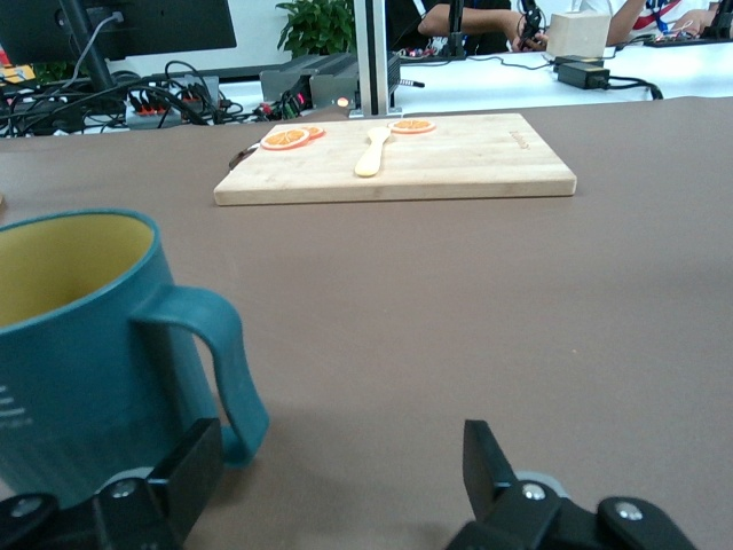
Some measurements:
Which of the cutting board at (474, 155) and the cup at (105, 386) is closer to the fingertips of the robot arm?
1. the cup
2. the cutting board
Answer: 1
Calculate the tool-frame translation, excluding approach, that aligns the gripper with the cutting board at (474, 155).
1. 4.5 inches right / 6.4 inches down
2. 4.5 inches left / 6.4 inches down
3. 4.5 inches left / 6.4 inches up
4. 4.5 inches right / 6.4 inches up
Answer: 4
